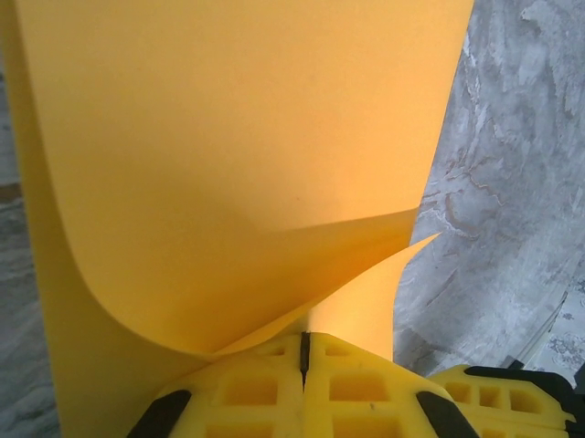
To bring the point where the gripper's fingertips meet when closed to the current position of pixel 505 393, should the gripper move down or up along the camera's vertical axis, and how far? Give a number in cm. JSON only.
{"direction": "down", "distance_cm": 3.5}

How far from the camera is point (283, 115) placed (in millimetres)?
64

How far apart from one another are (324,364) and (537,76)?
13.9 centimetres

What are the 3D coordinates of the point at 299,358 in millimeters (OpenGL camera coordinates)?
(0, -29, -76)

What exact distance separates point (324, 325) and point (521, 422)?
9.4cm

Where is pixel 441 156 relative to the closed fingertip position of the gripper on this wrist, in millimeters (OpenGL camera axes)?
(42, 54, -16)

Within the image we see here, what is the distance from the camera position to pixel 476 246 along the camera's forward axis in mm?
164

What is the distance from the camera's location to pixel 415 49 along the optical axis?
81mm

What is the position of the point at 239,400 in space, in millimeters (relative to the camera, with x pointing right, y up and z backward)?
(-11, -35, -70)

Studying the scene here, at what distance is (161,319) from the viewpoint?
0.204ft

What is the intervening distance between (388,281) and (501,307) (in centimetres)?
18.6

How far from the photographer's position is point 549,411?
13.2 cm

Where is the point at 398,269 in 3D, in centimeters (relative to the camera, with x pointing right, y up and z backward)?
(3.4, -1.7, -11.8)

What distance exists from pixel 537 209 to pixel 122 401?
0.240 metres

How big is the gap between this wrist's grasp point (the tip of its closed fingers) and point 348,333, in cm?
2.2

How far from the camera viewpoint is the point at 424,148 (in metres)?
0.101

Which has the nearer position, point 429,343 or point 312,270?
point 312,270

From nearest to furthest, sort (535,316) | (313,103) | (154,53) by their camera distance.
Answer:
1. (154,53)
2. (313,103)
3. (535,316)

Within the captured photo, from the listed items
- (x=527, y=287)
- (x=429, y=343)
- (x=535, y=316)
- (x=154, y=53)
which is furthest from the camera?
(x=535, y=316)

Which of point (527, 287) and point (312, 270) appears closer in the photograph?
point (312, 270)

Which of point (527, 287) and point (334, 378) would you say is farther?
point (527, 287)

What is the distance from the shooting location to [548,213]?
245 millimetres

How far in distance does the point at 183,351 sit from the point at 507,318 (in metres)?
0.295

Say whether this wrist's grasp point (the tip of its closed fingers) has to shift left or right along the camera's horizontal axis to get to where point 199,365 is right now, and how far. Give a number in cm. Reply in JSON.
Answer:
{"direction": "left", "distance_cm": 2.1}

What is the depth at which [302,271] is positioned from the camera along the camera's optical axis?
0.084 m

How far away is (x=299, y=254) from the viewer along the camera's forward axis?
0.265ft

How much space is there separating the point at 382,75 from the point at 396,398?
2.52 inches
